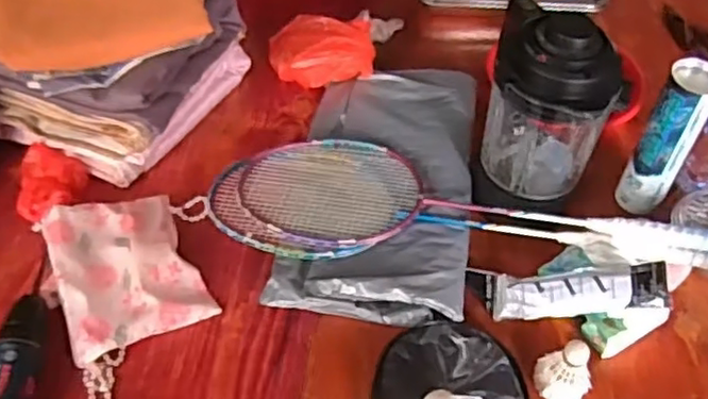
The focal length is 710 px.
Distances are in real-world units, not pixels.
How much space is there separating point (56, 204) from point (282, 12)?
55.8 cm

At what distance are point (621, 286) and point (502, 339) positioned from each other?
15.8cm

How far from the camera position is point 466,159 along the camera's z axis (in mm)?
978

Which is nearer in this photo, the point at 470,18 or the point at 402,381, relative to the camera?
the point at 402,381

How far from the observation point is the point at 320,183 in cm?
92.8

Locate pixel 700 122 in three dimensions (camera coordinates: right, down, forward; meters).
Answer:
(0.425, -0.094, 0.827)

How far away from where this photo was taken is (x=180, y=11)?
3.053ft

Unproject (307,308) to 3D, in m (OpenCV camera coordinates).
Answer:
(-0.052, 0.128, 0.845)

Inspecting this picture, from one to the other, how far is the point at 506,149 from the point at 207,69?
1.423 ft

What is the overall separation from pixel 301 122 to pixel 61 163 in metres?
0.33

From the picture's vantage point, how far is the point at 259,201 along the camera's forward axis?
0.91 m

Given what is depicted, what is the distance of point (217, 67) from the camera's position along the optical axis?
1.05 m

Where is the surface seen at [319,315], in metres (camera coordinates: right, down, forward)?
(-0.039, 0.139, 0.855)

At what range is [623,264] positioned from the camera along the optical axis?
0.80m

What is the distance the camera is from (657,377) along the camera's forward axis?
0.80 m

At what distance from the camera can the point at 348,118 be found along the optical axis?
104.3 centimetres

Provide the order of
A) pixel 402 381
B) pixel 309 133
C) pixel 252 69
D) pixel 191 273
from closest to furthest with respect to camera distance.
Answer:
pixel 402 381
pixel 191 273
pixel 309 133
pixel 252 69

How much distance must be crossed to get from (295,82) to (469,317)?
0.47 m

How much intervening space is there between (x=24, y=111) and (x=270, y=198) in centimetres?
34.0

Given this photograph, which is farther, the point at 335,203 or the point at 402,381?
the point at 335,203

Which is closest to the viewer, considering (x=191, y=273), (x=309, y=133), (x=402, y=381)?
(x=402, y=381)

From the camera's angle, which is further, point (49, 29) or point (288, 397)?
point (49, 29)

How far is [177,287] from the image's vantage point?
846 millimetres
